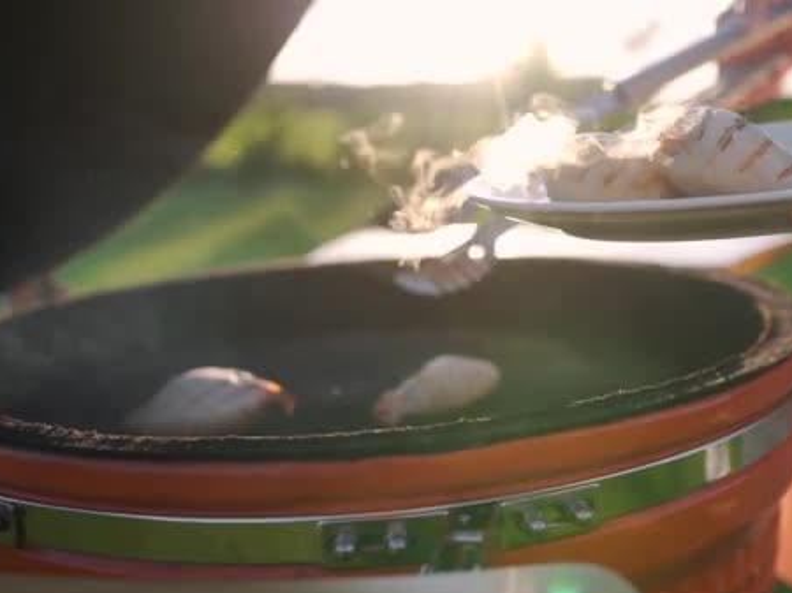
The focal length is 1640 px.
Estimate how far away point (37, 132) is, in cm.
96.1
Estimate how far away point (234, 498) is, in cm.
82.5
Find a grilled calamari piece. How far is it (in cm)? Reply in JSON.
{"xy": [208, 403], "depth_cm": 91.6}
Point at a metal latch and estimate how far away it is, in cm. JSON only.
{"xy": [381, 541], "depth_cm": 82.8}
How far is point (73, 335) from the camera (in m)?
1.00
